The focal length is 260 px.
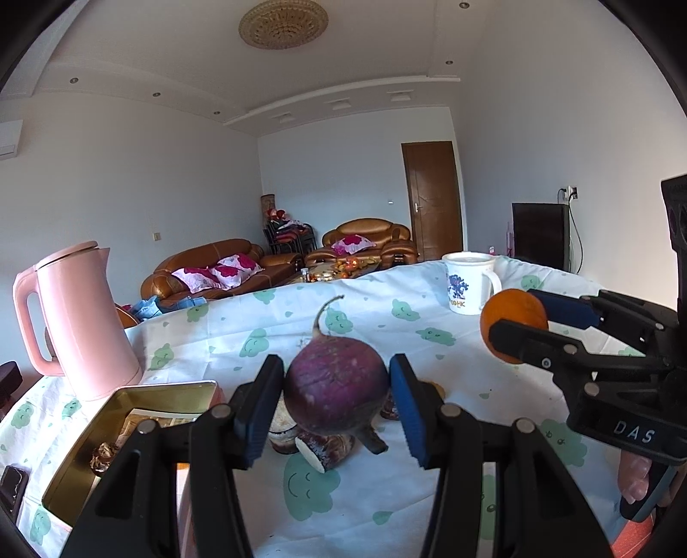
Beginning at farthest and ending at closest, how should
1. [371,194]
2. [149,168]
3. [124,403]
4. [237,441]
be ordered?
[371,194] > [149,168] > [124,403] > [237,441]

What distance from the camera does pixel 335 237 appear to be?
407.1 centimetres

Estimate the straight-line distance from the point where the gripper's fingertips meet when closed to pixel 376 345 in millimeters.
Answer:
241

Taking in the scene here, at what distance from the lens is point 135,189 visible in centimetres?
204.5

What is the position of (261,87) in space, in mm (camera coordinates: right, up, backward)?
(-1003, 2768, -2622)

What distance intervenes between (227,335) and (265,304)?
0.091 m

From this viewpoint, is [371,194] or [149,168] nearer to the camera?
[149,168]

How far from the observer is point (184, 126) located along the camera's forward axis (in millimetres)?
2588

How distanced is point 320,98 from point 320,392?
4204 mm

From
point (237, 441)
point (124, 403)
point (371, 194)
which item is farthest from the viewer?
point (371, 194)

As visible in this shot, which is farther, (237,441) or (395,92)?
(395,92)

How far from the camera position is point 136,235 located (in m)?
2.121

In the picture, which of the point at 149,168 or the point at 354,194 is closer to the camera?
the point at 149,168

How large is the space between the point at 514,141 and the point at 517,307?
2957 millimetres

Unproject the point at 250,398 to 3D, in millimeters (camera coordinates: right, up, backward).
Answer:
(-30, -36, -82)

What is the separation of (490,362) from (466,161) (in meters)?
4.244

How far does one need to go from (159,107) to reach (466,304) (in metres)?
3.792

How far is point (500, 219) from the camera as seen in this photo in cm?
269.8

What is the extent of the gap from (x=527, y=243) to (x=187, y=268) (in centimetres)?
302.2

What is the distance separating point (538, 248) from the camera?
1.371m

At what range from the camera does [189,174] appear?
283.1 centimetres

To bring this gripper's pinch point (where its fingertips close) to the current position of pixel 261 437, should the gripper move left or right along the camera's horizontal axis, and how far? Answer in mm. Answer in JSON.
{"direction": "left", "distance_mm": 25}

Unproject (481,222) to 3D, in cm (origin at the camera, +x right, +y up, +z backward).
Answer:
(213.6, 104.8, -332.9)

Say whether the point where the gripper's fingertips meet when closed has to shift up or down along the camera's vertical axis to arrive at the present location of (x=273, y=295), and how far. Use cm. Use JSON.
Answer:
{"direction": "up", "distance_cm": 3.1}

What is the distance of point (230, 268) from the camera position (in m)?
2.728

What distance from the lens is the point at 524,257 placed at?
63.11 inches

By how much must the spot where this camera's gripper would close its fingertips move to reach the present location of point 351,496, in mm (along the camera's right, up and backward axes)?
(11, -112, -17)
